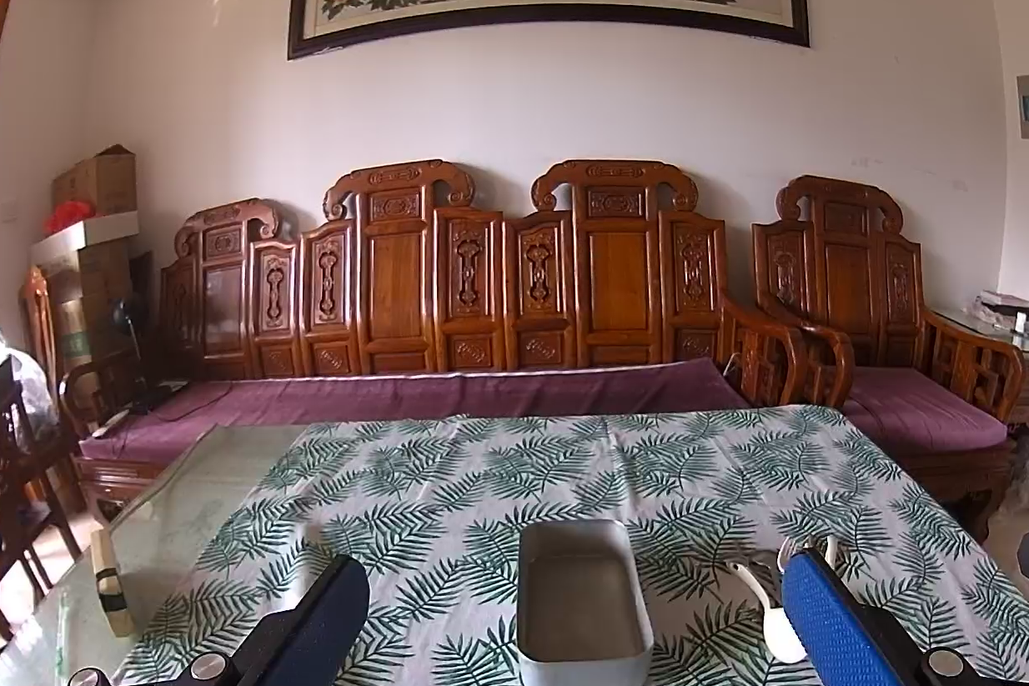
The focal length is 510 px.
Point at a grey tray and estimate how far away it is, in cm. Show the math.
Position in the image: (583, 625)
Edge pixels: (518, 611), (644, 605)
Apparent span = √((644 − 518)² + (611 − 605)²) = 126 px
Real span ≈ 13.3 cm
Depth = focal length × real span ÷ apparent span = 510 × 13.3 ÷ 126 = 53.8 cm
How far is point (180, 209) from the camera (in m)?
1.441
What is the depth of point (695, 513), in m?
0.681
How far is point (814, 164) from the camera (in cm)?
148.0
